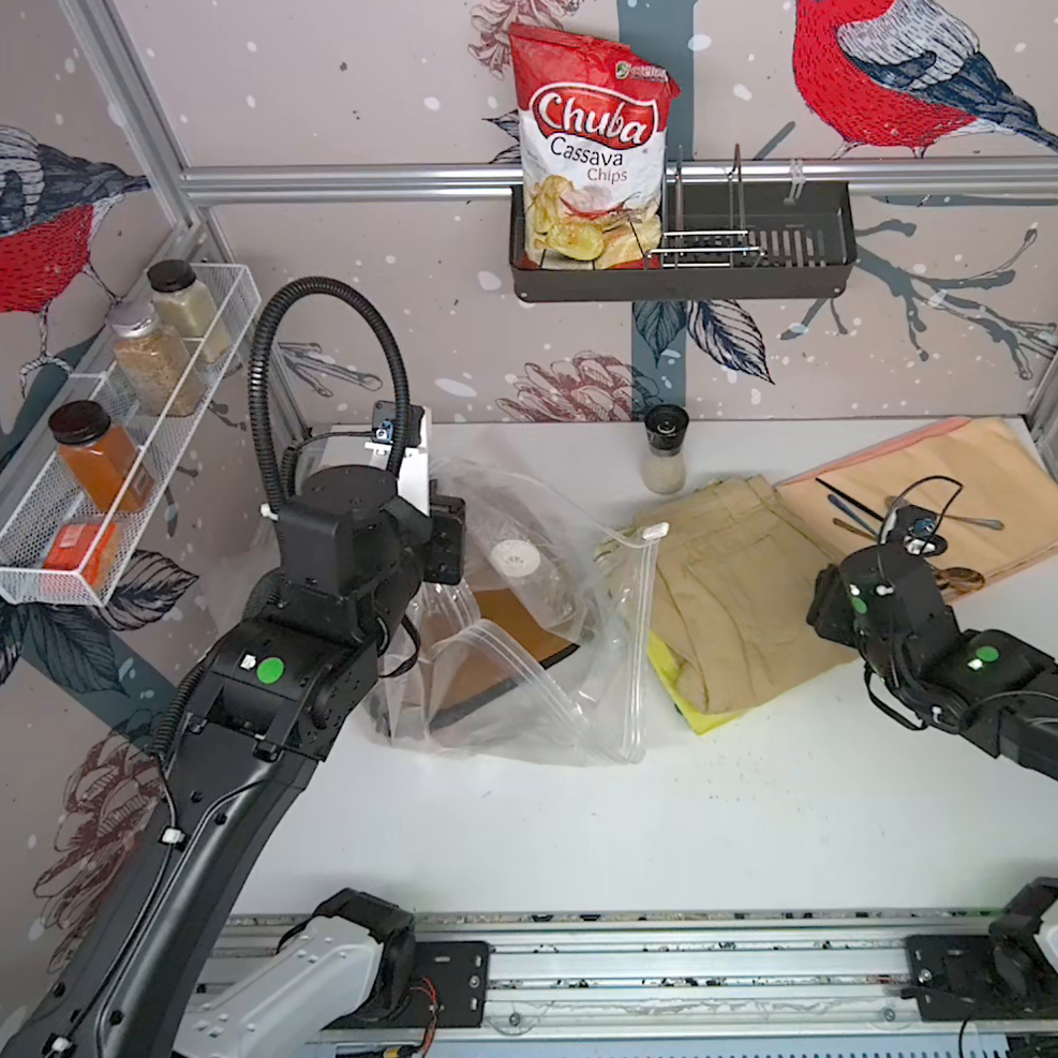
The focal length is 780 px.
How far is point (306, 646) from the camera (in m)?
0.46
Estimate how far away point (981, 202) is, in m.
1.02
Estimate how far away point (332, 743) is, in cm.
47.6
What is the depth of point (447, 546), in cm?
60.6
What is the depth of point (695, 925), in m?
0.81
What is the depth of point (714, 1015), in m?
0.73
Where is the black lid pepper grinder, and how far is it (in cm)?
(666, 422), 107.8 cm
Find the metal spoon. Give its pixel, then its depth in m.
(988, 522), 1.120 m
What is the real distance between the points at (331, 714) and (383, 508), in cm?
12.4
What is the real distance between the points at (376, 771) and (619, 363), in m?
0.68
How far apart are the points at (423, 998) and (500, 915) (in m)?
0.10
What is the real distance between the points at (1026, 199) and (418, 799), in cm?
106.0
